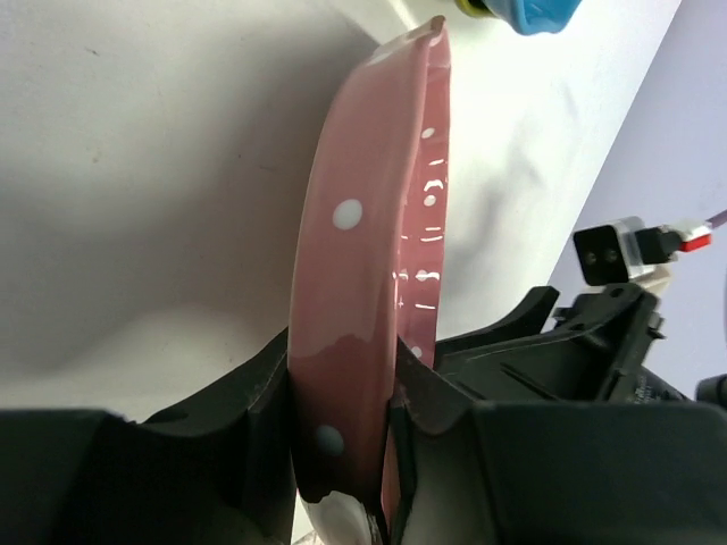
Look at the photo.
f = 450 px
How far is the spot at pixel (55,308) beyond the spot at pixel (369,191) as seen from the camera? A rough figure will do.
=> 1 inch
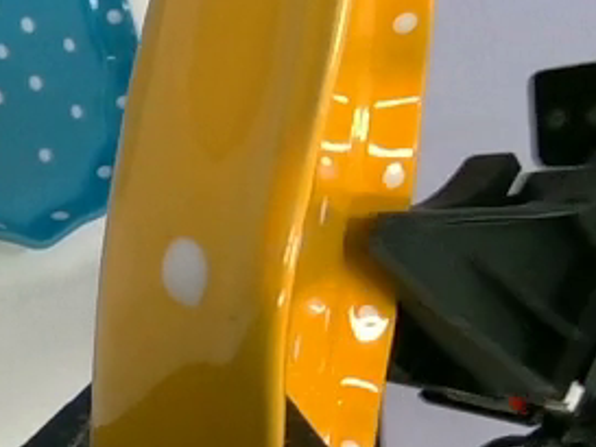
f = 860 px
How far is the spot at pixel (549,29) beyond the spot at pixel (64,188) as seen from the camera? A rough figure will do.
=> 8 inches
